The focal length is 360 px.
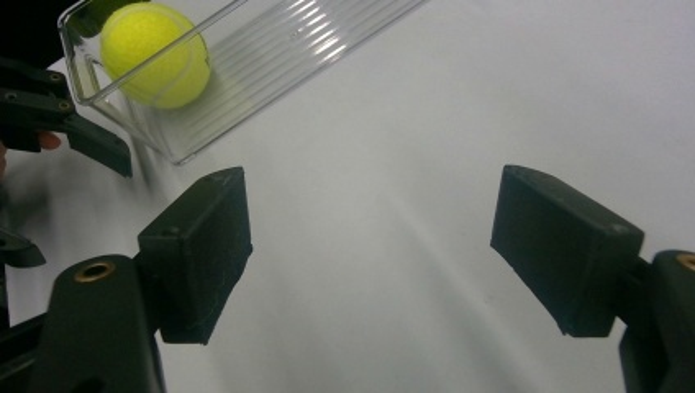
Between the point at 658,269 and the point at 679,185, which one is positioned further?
the point at 679,185

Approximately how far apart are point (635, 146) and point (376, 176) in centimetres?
12.9

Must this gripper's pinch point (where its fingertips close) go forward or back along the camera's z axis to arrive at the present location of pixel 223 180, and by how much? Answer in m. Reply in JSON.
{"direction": "back", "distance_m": 0.022}

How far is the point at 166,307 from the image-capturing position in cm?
7.3

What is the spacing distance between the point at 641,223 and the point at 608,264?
0.119m

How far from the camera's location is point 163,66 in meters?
0.219

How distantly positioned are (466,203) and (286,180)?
10.6cm

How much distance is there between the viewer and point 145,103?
243mm

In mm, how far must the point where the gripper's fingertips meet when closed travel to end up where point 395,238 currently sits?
76

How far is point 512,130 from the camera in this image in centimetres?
19.4

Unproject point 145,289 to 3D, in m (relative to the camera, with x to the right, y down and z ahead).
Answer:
(-0.039, 0.018, 0.069)

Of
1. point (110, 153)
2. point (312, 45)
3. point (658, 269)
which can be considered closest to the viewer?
point (658, 269)

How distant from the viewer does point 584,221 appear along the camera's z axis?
7.2cm

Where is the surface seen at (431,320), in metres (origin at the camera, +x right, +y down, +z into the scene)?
(0.040, 0.056, 0.163)

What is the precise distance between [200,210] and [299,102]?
0.182 m

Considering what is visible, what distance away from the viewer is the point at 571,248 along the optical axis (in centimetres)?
7.5

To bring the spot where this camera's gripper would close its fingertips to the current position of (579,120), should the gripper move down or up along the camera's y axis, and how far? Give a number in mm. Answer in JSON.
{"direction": "up", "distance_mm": 49}

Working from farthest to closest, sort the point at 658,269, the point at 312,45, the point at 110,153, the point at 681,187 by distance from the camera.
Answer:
the point at 312,45
the point at 110,153
the point at 681,187
the point at 658,269

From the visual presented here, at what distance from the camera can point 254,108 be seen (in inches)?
9.90

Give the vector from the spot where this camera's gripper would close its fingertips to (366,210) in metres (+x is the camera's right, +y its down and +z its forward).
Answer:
(0.002, -0.001, 0.084)

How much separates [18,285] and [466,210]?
0.300m

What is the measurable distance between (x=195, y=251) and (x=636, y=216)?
0.605ft

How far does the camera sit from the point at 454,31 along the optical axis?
0.771 ft

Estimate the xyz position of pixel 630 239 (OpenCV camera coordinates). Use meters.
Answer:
(0.055, 0.008, 0.068)

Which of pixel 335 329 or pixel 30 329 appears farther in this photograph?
pixel 335 329

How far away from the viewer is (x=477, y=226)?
6.95 inches

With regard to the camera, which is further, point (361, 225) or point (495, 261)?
point (361, 225)
